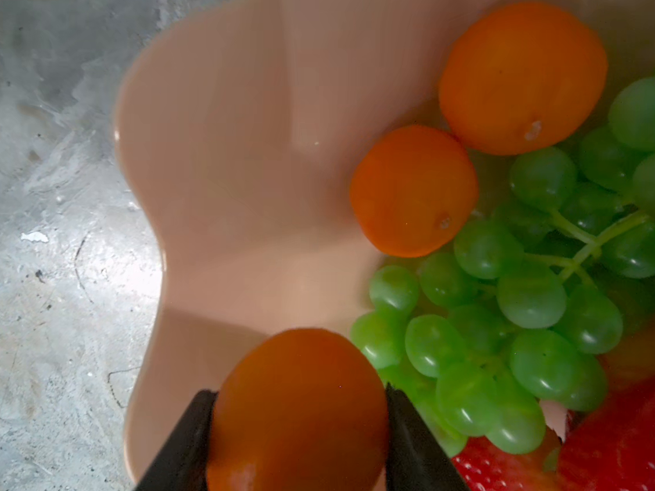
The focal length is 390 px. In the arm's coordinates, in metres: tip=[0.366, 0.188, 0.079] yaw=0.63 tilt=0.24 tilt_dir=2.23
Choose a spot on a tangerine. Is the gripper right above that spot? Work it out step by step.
Tangerine: at (297, 441)
Going straight down, the gripper lands at: (293, 412)
Gap right in the image ≈ 0.001 m
Gap up in the image ≈ 0.009 m, ignoring height (the point only appears below the landing spot because of the viewpoint)
Image right, in the arm's axes = (cos(yaw), sin(yaw)) = (cos(0.63), sin(0.63)) = (0.808, 0.589)
Image up, in the arm's axes = (-sin(yaw), cos(yaw)) = (-0.589, 0.808)
Move = gap right · image right + gap up · image up = 0.001 · (0.808, 0.589) + 0.009 · (-0.589, 0.808) = (-0.004, 0.008) m
Target = tip + move = (0.366, 0.188) + (-0.004, 0.008) = (0.362, 0.196) m
Distance to move = √((-0.004)² + 0.008²) = 0.009 m
Lined up (within 0.02 m)? 0.009 < 0.02, so yes
